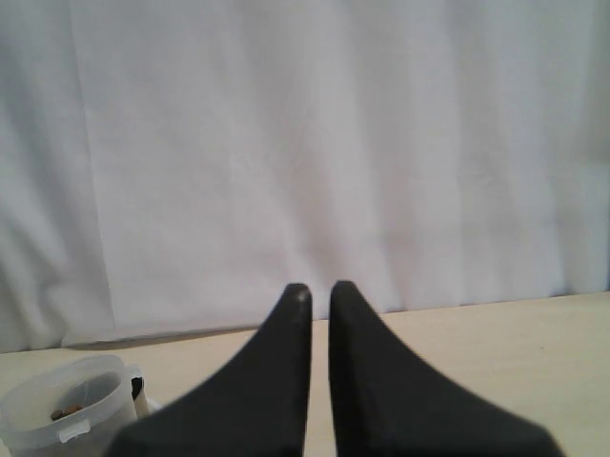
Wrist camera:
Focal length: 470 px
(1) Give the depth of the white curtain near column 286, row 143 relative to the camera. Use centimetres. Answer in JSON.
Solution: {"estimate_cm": 65.6}
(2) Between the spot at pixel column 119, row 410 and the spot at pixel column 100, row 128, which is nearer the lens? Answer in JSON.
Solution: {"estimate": "spot at pixel column 119, row 410"}
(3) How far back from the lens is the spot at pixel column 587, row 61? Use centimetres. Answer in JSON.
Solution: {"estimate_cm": 61.8}
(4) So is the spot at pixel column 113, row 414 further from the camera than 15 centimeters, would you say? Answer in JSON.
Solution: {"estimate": true}
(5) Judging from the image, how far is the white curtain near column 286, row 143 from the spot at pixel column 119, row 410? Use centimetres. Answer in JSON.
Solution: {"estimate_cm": 42.7}
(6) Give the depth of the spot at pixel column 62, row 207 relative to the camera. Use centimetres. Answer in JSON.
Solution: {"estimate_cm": 69.3}
